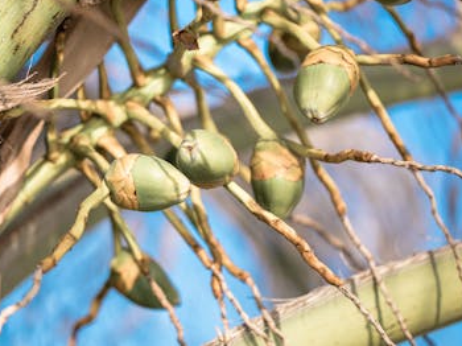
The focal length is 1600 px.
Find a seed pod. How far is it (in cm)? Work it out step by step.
Pixel: (145, 182)
Endpoints: (104, 177), (189, 189)
Size in the image = sqrt((189 - 104)^2 + (189 - 177)^2) = 86 px
Actual size: about 5.0 cm
Distance = focal length * actual size / size in the image = 1600 * 5.0 / 86 = 93.0 cm
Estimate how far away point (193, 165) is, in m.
0.93
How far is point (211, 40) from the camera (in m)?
1.05
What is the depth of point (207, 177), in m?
0.94
